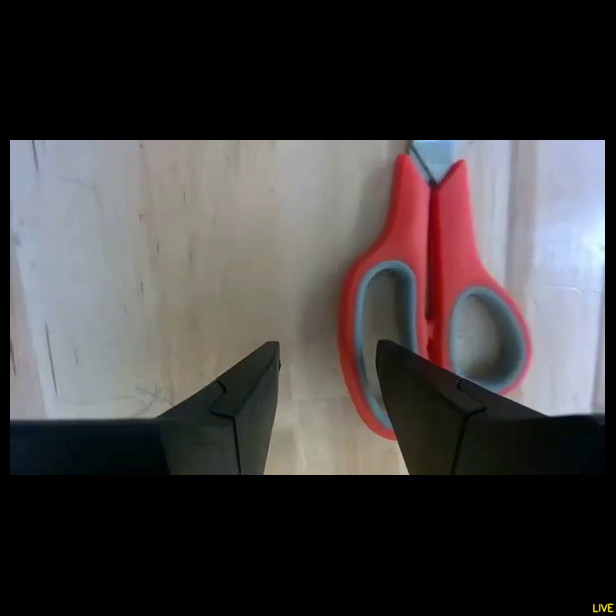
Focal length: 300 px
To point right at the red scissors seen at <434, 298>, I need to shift 0.037 metres right and 0.018 metres up.
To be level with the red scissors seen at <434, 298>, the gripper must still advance 0.010 metres.
